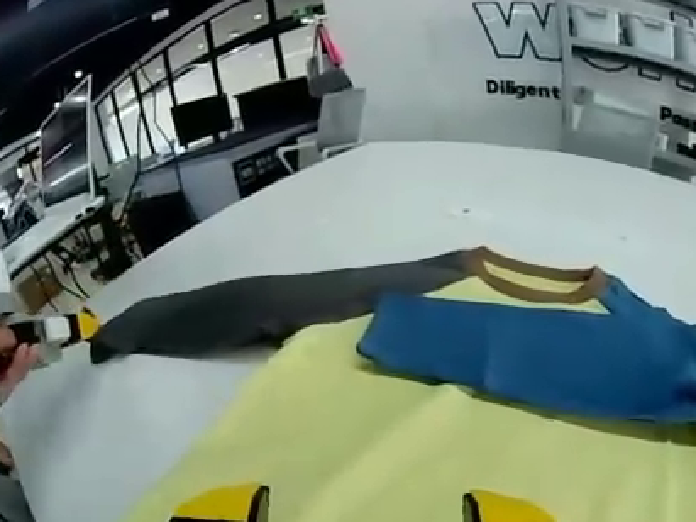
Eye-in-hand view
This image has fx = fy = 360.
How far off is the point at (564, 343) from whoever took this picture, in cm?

22.2

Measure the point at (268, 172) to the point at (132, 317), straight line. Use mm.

2122

